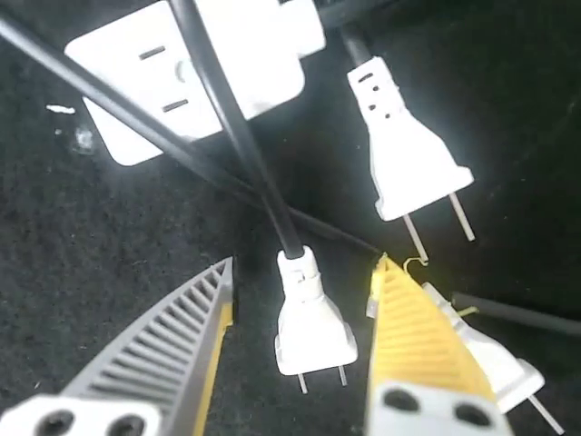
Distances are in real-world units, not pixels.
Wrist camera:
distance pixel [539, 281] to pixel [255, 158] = 3 in
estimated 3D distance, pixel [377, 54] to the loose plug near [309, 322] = 3 in
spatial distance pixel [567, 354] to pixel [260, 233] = 4 in
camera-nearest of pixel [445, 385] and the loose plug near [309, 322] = Pixel [445, 385]
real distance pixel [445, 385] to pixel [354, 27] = 3 in
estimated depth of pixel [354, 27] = 4 in
